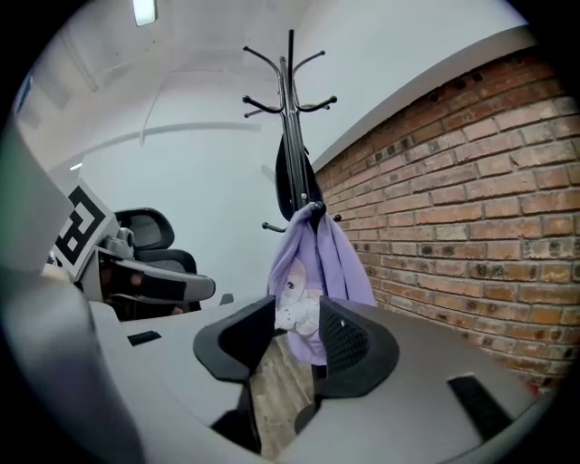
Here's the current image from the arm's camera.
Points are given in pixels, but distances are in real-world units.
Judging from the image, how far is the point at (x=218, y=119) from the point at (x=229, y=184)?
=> Estimated: 71.0 centimetres.
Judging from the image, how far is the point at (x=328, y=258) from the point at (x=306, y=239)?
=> Estimated: 4.3 centimetres.
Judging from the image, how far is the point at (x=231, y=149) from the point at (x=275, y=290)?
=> Estimated: 135.4 centimetres.
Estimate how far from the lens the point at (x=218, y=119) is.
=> Close to 100.9 centimetres.
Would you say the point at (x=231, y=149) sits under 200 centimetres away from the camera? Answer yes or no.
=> yes
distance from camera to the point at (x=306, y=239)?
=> Close to 20.5 centimetres.
